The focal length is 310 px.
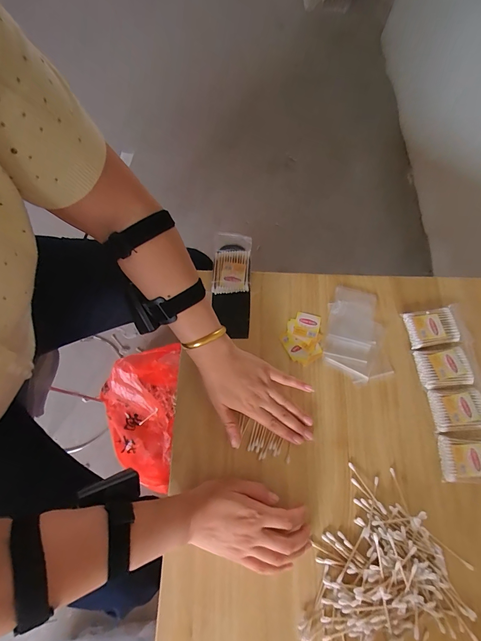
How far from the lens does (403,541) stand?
38.9 cm

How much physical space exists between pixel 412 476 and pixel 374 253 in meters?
0.884

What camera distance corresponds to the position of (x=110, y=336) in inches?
39.24

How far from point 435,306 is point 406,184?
84.2 cm

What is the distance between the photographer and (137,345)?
0.986 meters

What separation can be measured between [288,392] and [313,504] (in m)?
0.147

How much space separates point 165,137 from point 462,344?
4.009ft

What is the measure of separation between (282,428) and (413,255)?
0.981 metres

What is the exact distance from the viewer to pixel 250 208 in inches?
49.69

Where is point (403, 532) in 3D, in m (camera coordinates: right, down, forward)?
(0.202, 0.263, 0.391)

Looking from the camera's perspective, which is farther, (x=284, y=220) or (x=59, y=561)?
(x=284, y=220)

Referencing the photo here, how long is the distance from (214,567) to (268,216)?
1.131 metres

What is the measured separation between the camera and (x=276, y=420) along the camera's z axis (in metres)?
0.435

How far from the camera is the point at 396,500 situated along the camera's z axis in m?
0.415

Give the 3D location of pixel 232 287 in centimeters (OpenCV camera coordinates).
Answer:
(-1.3, -5.4, 52.1)

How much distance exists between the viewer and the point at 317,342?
49.0cm

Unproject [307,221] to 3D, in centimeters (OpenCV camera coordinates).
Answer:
(25.2, -37.3, 118.9)

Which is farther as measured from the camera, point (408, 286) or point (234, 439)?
point (408, 286)

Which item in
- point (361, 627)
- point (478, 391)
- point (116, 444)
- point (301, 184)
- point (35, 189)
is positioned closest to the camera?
point (35, 189)

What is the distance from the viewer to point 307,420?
1.463ft

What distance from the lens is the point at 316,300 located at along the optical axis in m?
0.518

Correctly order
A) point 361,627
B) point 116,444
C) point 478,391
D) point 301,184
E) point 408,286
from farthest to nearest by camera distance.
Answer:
point 301,184, point 116,444, point 408,286, point 478,391, point 361,627

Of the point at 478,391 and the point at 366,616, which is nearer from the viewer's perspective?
the point at 366,616
